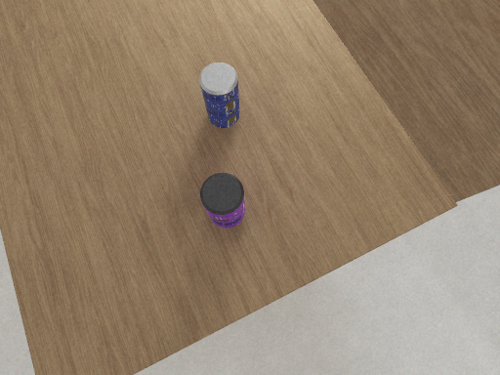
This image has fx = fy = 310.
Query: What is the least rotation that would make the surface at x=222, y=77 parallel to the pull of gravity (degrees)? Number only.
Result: 90
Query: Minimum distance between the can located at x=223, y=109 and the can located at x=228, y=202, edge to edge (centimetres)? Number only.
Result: 14
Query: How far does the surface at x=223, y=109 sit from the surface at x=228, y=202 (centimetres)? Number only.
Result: 19
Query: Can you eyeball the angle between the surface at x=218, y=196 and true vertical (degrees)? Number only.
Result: 90
